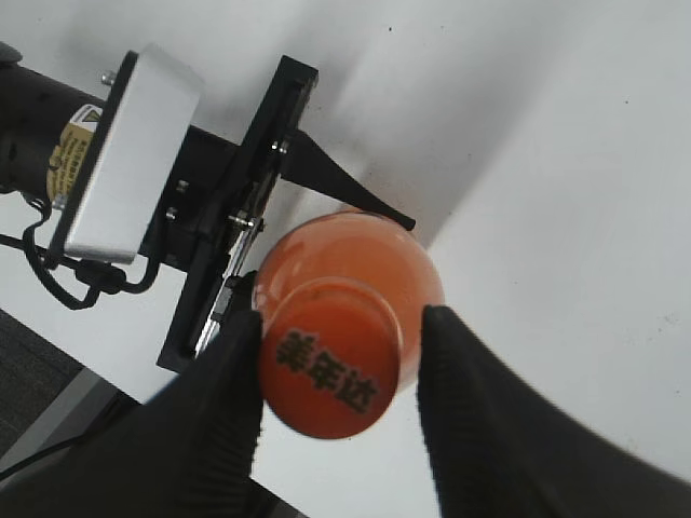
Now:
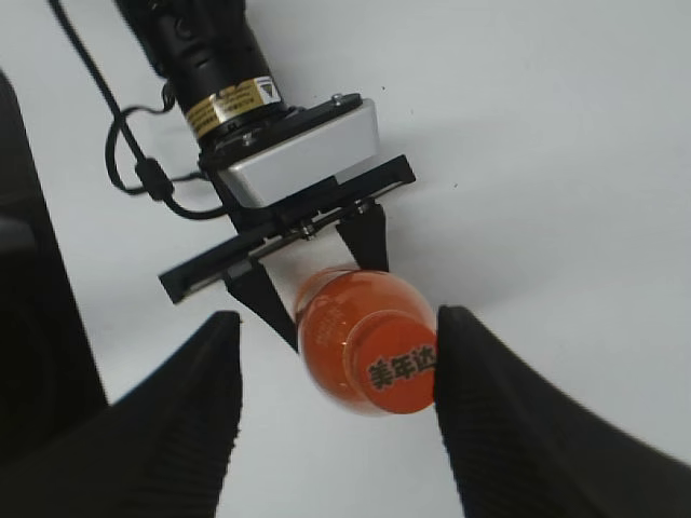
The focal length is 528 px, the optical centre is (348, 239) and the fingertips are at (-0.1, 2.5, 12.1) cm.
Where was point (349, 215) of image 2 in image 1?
[278, 163]
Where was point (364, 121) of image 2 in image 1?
[150, 75]
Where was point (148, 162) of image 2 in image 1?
[83, 264]
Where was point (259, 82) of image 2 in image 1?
[78, 119]
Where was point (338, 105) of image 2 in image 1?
[114, 86]
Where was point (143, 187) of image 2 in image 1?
[91, 287]
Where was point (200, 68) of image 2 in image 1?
[17, 157]
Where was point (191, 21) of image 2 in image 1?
out of view
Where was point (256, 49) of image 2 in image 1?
[54, 88]
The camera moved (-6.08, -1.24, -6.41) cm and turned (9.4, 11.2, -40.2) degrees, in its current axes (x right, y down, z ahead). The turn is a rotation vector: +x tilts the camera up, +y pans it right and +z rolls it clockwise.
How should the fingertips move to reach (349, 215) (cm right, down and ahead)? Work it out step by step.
Same point in image 1: (278, 163)
Lens distortion: small
Corrected for the turn = (278, 163) rotated by (-9.4, -11.2, 40.2) degrees = (218, 179)
Shift in x = 218 - 349 = -131 px
Pixels from centre = 218 - 348 = -130 px
Depth = (focal length * move right - pixels from centre * move ahead) / shift = (528 * (-6.08) - (-130) * (-6.41)) / (-131) = (-3210.24 - 833.3) / (-131) = -4043.54 / (-131) = 30.9 cm
Right of the camera = (x - centre x) * depth / focal length = (349 - 348) * 30.9 / 528 = 0.1 cm
Down from the camera = (y - centre y) * depth / focal length = (215 - 239) * 30.9 / 528 = -1.4 cm
From the fingertips = (right, down, depth) - fingertips = (0.1, -1.4, 30.9) - (-0.1, 2.5, 12.1) = (0.2, -3.9, 18.8) cm
Is that point where the fingertips would close? no
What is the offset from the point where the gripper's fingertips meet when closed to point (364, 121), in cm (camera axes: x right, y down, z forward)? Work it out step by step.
Same point in image 1: (150, 75)
Lens distortion: small
Corrected for the turn = (150, 75) rotated by (-9.4, -11.2, 40.2) degrees = (178, 28)
Shift in x = 178 - 364 = -186 px
Pixels from centre = 178 - 348 = -170 px
Depth = (focal length * move right - pixels from centre * move ahead) / shift = (528 * (-6.08) - (-170) * (-6.41)) / (-186) = (-3210.24 - 1089.7) / (-186) = -4299.94 / (-186) = 23.1 cm
Right of the camera = (x - centre x) * depth / focal length = (364 - 348) * 23.1 / 528 = 0.7 cm
Down from the camera = (y - centre y) * depth / focal length = (121 - 239) * 23.1 / 528 = -5.2 cm
From the fingertips = (right, down, depth) - fingertips = (0.7, -5.2, 23.1) - (-0.1, 2.5, 12.1) = (0.8, -7.7, 11.0) cm
Is that point where the fingertips would close? no
